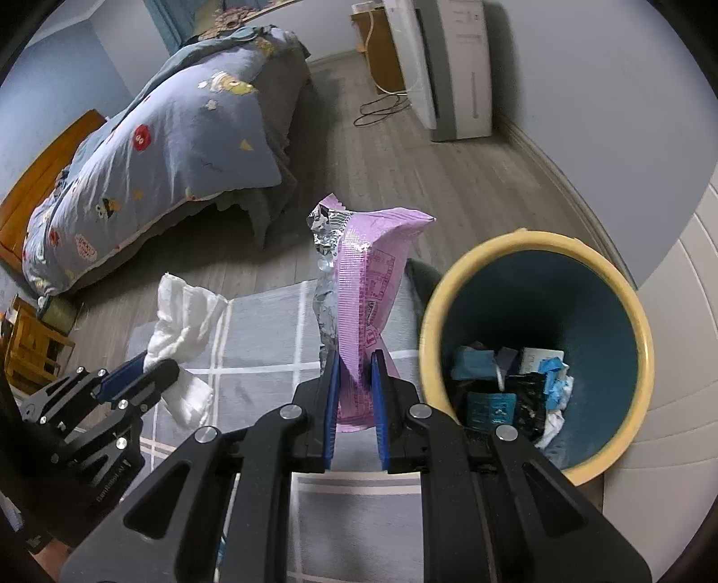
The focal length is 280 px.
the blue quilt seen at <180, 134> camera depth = 0.481 meters
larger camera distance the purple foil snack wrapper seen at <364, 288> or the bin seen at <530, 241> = the bin
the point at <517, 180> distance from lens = 0.647 meters
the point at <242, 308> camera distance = 0.354 meters
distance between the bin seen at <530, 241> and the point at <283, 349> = 0.303 meters
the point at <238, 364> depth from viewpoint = 0.314 meters
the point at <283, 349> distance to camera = 0.307 meters
